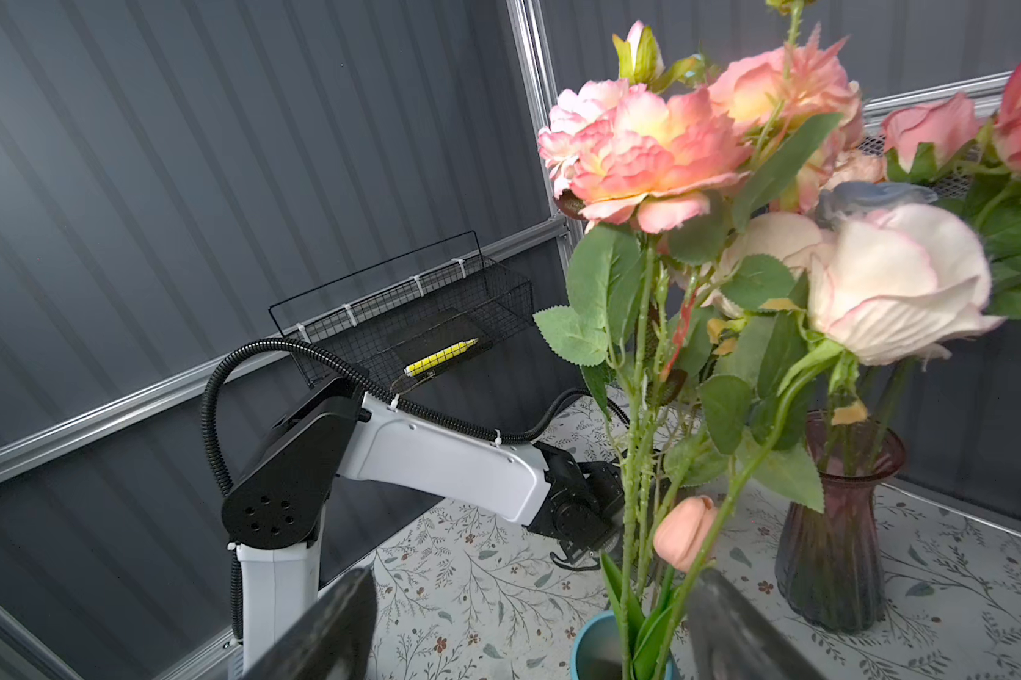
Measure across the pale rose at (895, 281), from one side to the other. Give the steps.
True size ≈ 5.8 cm
Edges: (874, 212), (917, 354)
Size in pixels = √((917 - 874)² + (354 - 212)²) = 148 px
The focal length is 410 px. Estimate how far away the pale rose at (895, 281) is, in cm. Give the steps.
Distance = focal length × true size / size in pixels = 410 × 5.8 / 148 = 16.1 cm
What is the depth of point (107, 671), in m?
0.60
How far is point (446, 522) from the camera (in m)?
0.76
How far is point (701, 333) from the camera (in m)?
0.26
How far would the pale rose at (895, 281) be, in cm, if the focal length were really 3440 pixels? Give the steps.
Distance = focal length × true size / size in pixels = 3440 × 5.8 / 148 = 134.8 cm
